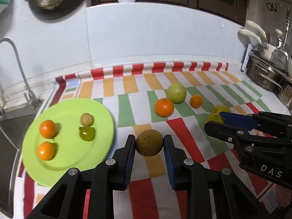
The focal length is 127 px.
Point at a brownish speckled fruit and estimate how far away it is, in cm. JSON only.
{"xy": [149, 145], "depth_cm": 11.0}
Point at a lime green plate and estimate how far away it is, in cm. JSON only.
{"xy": [68, 158], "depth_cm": 17.7}
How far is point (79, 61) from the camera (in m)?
0.362
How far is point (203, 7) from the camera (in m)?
0.380
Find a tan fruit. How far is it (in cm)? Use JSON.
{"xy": [87, 119], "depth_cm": 22.6}
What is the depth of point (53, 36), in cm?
27.3
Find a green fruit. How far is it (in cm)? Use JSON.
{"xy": [87, 133], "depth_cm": 19.9}
